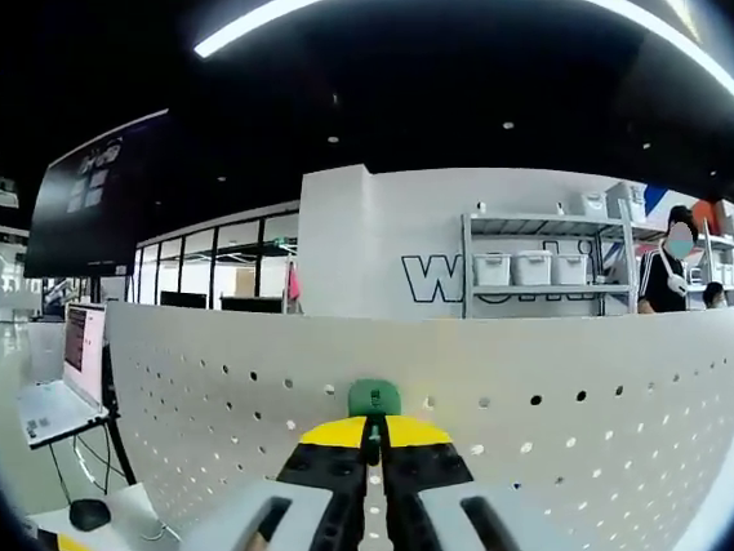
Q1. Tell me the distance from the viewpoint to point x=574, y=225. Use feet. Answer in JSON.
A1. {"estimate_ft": 6.1}

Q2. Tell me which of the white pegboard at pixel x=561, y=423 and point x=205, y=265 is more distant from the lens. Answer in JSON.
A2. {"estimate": "point x=205, y=265"}

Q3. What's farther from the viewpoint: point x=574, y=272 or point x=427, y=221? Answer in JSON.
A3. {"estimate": "point x=427, y=221"}

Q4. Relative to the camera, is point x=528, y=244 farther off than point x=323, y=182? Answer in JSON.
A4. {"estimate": false}

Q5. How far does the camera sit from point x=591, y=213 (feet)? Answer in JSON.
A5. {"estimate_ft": 5.6}

